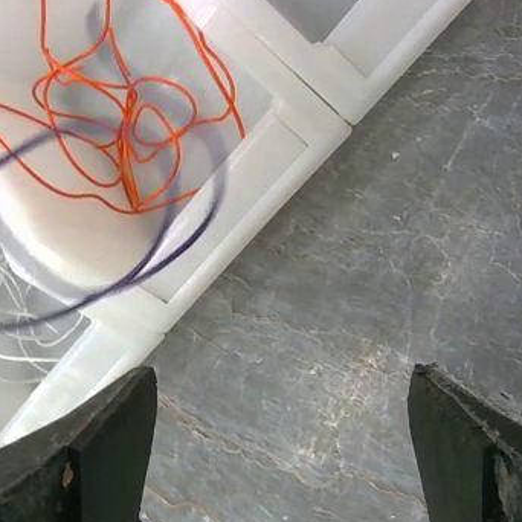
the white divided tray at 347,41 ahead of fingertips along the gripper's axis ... 12.2 centimeters
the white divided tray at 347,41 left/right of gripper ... Right
